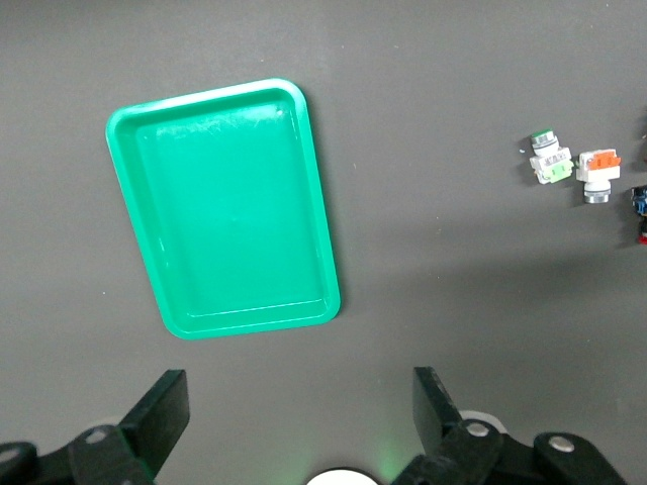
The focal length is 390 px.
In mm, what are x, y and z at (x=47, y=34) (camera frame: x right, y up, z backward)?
(-360, 273, -501)

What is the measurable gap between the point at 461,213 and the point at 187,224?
0.38 m

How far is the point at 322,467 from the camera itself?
0.67m

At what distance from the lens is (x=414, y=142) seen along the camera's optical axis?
1.668 ft

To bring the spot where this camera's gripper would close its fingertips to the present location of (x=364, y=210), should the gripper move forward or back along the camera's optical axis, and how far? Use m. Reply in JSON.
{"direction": "forward", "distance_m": 0.374}

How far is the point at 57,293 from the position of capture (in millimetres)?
608

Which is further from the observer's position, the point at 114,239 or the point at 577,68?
the point at 114,239

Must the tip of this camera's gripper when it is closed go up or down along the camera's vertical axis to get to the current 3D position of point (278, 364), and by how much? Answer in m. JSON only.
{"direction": "down", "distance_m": 0.123}

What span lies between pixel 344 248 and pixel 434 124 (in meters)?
0.20

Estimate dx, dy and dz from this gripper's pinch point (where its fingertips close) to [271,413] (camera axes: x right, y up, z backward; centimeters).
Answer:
(-8.1, -21.4, -48.2)

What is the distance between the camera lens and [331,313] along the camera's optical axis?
1.837 ft

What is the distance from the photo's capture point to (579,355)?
0.58 meters

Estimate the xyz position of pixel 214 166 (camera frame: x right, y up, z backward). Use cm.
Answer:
(-15.3, 11.0, -53.5)

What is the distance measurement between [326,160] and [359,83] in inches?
4.11

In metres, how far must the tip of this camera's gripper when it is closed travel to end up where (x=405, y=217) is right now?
0.41

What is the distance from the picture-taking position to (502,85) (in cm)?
48.2

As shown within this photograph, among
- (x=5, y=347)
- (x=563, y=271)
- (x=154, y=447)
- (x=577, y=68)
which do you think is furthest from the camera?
(x=5, y=347)

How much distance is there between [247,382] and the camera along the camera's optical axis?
0.63 m

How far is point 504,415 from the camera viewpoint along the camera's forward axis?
617 mm

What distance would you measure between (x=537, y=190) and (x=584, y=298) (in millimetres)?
177

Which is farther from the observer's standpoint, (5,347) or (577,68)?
(5,347)

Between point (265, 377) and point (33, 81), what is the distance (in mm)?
531

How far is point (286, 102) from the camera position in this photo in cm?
50.0

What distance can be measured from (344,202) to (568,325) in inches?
14.71

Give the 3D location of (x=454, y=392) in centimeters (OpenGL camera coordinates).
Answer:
(20.0, -22.8, -61.1)

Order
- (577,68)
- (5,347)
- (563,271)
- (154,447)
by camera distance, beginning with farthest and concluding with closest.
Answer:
(5,347) > (563,271) > (577,68) > (154,447)

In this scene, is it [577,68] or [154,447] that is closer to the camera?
[154,447]
